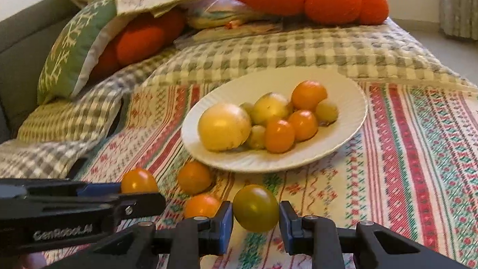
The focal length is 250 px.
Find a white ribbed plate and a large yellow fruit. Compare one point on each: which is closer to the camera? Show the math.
White ribbed plate: at (280, 80), depth ≈ 35.7 cm
Large yellow fruit: at (224, 126), depth ≈ 24.6 cm
Comparison: 24.6 < 35.7
Answer: large yellow fruit
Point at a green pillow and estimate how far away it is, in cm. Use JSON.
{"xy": [80, 43], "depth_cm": 42.7}
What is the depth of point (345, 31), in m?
0.405
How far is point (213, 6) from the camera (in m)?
0.588
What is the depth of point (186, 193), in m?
0.256
